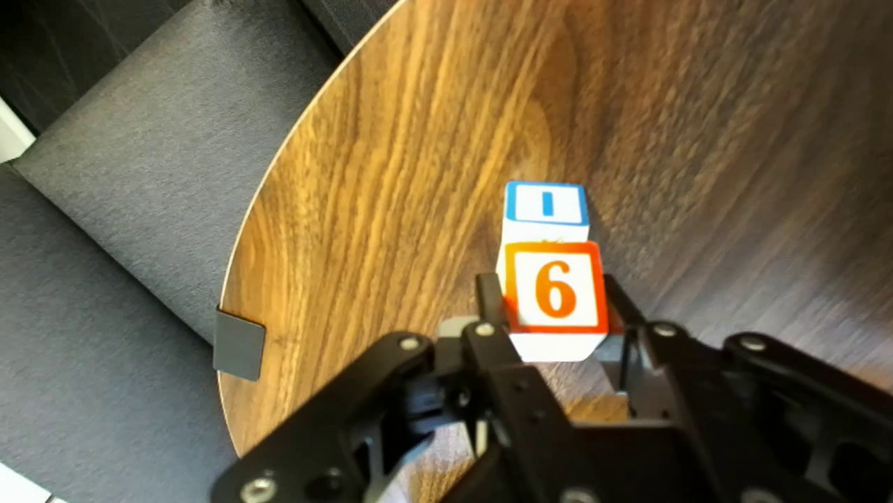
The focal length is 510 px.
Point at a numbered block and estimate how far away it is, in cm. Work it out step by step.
Position in the image: (556, 302)
Edges: (556, 242), (556, 360)
Apparent span = 360 - 242 = 118 px
Real span ≈ 3.7 cm
Distance from the camera = focal length · real span / apparent span = 510 · 3.7 / 118 = 16.0 cm
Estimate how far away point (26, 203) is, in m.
1.096
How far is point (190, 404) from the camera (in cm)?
124.8
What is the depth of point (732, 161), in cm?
18.1
